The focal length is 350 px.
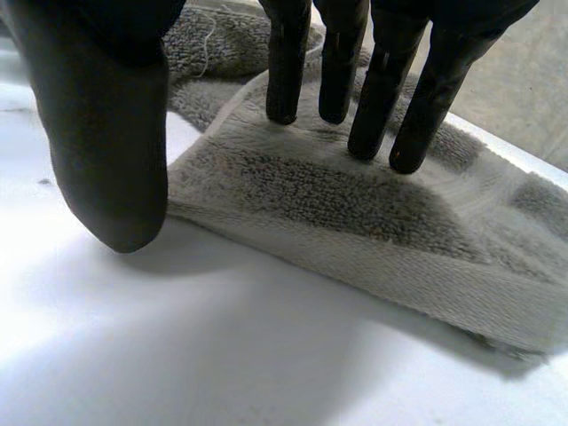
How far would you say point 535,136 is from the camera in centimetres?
57.1

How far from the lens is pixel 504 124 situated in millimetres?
602

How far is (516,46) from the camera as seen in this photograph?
578 mm

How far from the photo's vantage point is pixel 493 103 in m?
0.612

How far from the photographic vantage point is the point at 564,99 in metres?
0.538

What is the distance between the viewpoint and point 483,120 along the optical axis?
62.7 cm

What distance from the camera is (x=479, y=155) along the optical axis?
0.261m
